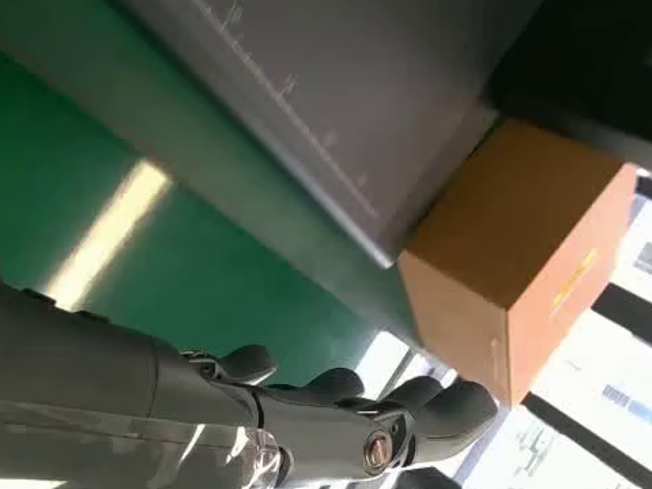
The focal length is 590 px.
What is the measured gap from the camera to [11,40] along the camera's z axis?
0.22 metres

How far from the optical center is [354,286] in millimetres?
492

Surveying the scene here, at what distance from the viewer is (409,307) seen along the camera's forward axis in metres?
0.54

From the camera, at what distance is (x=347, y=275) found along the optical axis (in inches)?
18.44

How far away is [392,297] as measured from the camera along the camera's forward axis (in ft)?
1.70
